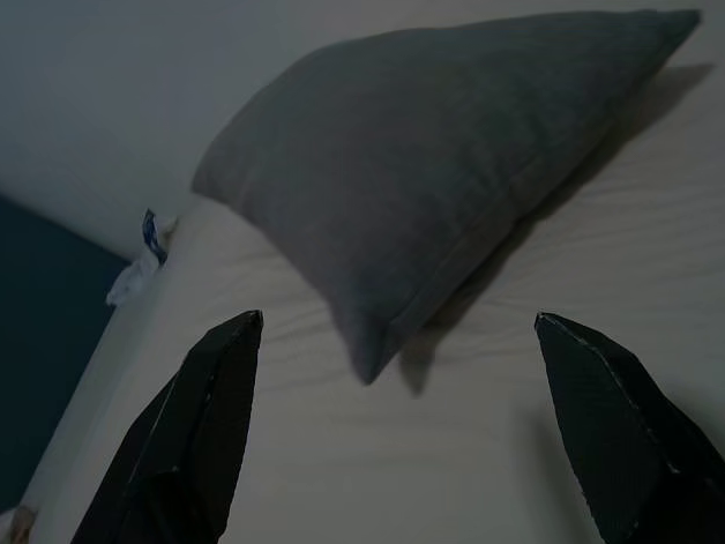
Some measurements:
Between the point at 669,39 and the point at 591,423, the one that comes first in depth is the point at 591,423.
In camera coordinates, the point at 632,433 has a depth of 7.5 cm.
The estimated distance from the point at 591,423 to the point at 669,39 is 26.5 cm.
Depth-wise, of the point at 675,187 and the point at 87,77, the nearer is the point at 675,187.
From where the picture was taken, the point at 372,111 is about 28.9 cm away.
